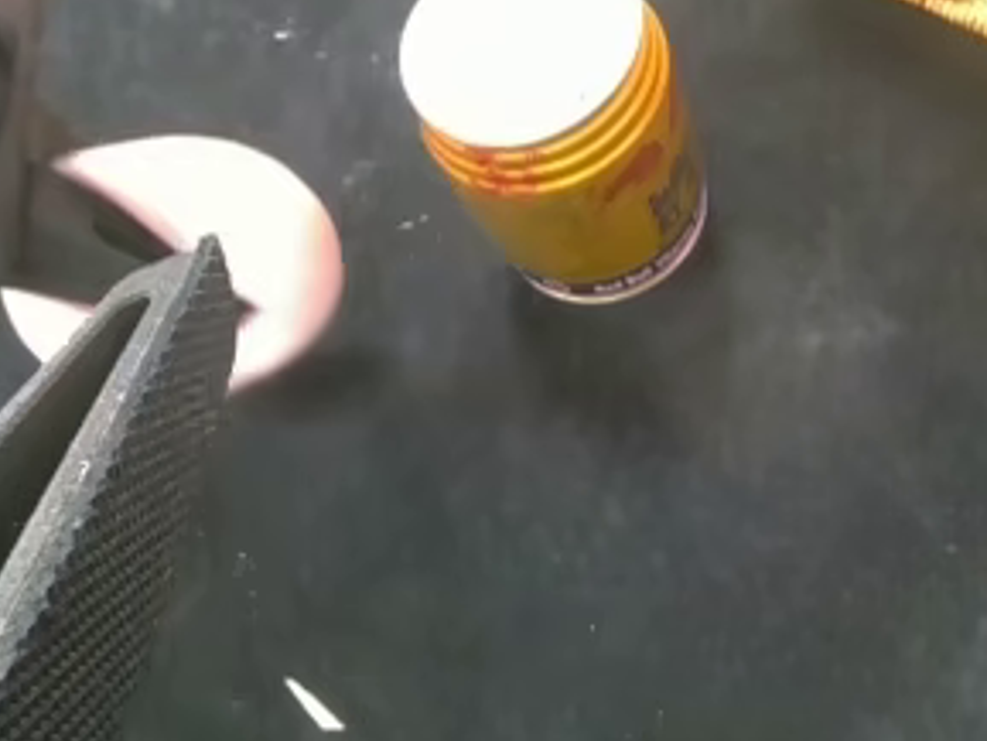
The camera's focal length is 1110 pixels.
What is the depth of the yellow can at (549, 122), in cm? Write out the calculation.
Actual span ≈ 5.9 cm
Endpoints: (439, 162), (671, 79)
Span in pixels = √((671 - 439)² + (162 - 79)²) = 246 px
Distance from the camera = focal length × actual span / span in pixels = 1110 × 5.9 / 246 = 26.6 cm
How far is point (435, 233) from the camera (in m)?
0.357
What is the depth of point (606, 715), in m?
0.292
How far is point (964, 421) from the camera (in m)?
0.292
